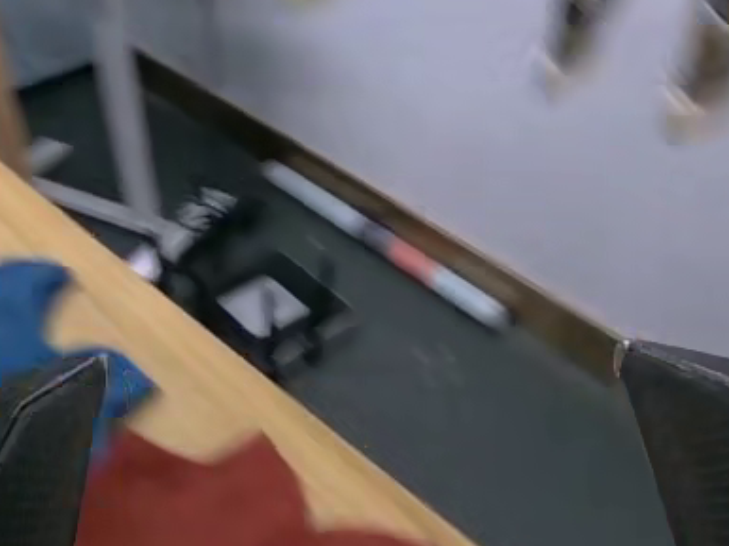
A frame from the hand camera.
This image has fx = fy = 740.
What is the direct line distance between the surface at (x=529, y=307) and the surface at (x=276, y=477)? Answer in cm. Tell me briefly.

approx 103.2cm

Depth reading at the surface at (x=257, y=401)? Answer in cm. Tell me briefly.

Depth: 34.2cm.

what is distance of the surface at (x=322, y=507) to the camera
Answer in cm. Tell me briefly.

30.0cm or so.

Of the surface at (x=276, y=477) and the surface at (x=684, y=376), which is a longer way from the camera? Tell me briefly.

The surface at (x=276, y=477), I'd say.

